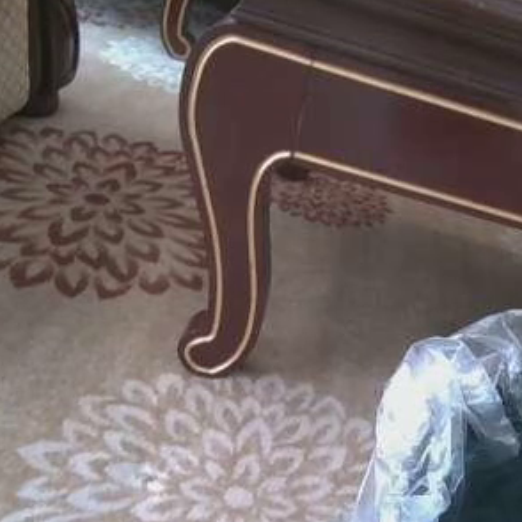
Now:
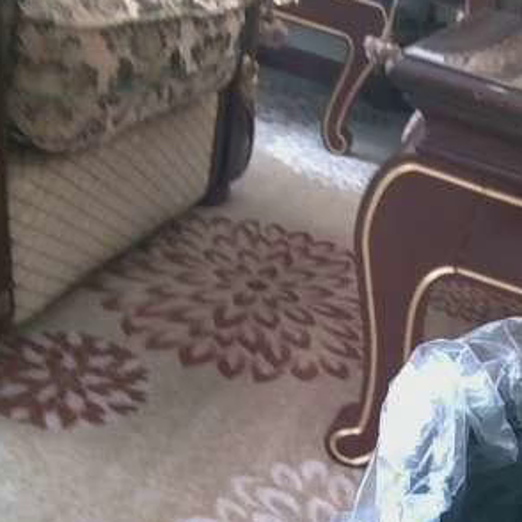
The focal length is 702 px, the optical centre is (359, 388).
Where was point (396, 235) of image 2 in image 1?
[225, 118]
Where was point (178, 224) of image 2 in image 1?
[1, 138]
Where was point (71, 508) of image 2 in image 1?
out of view
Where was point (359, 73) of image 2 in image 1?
out of view
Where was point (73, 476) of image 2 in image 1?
out of view
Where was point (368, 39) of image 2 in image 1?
out of view
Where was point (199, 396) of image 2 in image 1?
[36, 318]
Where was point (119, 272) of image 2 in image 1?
out of view
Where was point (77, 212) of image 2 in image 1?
out of view
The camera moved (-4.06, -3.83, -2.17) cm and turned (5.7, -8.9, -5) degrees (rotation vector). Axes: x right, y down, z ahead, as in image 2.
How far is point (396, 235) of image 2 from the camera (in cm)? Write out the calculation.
Same point in image 1: (225, 118)
Lens distortion: small
With the camera's turn undone = (225, 118) rotated by (-5.7, 8.9, 5) degrees = (358, 193)
Disparity in y = 193 - 235 = -42 px
Pixels from centre = 193 - 388 = -195 px
Depth = (focal length × move down - pixels from centre × move ahead) / disparity = (702 × (-3.83) - (-195) × (-2.17)) / (-42) = (-2688.66 - 423.15) / (-42) = -3111.81 / (-42) = 74.1 cm
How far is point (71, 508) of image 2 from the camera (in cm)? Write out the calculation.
Same point in image 1: out of view, so can't triangulate
Depth by eye ≈ 74.6 cm
